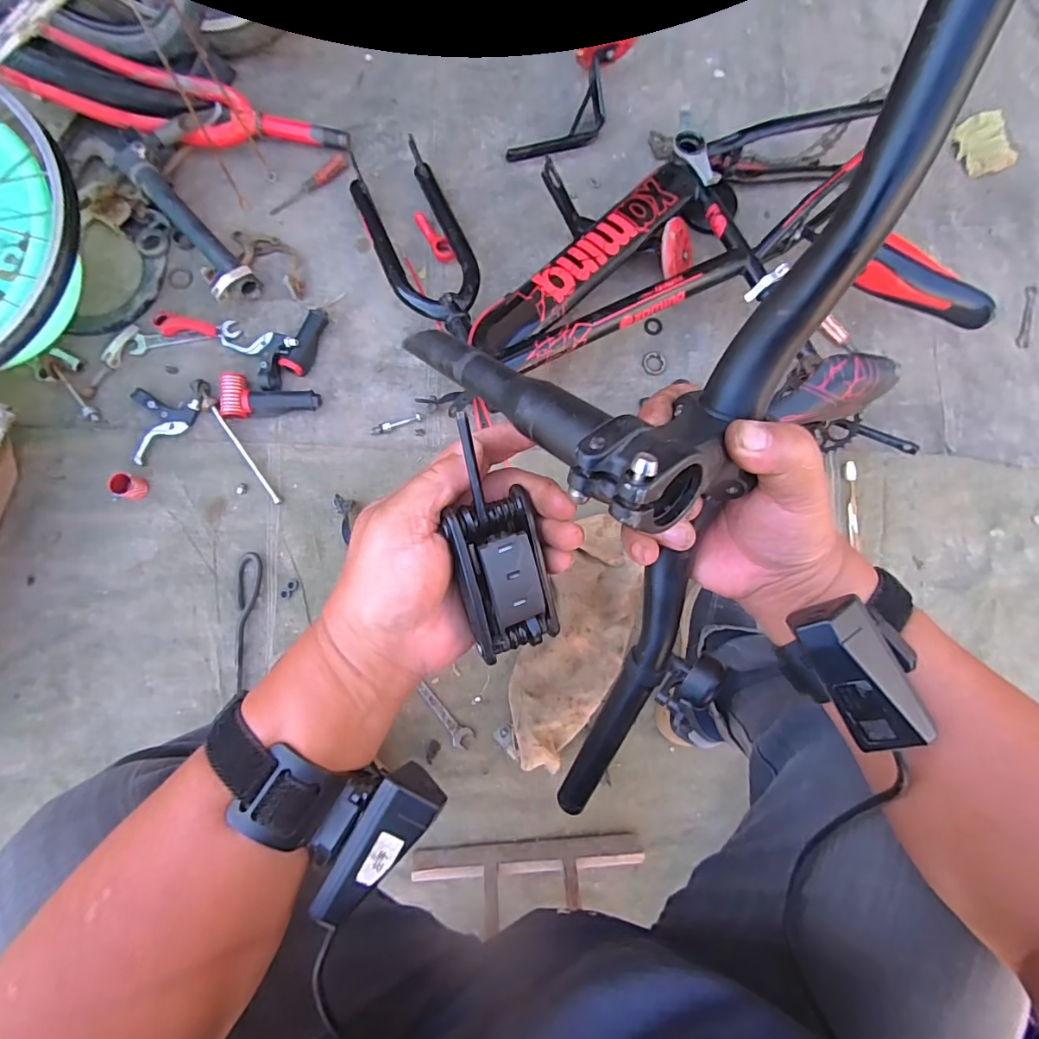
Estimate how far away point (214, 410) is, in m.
0.714
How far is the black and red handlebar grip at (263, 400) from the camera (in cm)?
72.5
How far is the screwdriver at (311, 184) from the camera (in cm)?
76.2
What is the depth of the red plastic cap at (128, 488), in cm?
69.5
